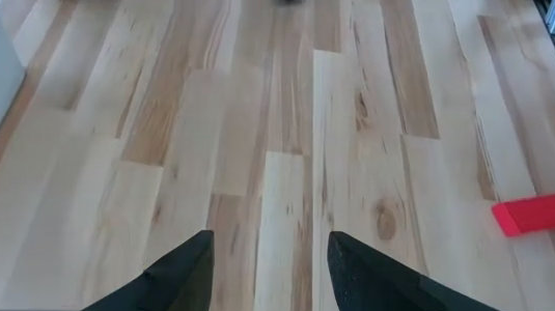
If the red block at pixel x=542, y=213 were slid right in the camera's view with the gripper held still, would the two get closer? No.
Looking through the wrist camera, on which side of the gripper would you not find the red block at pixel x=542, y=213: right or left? Left.
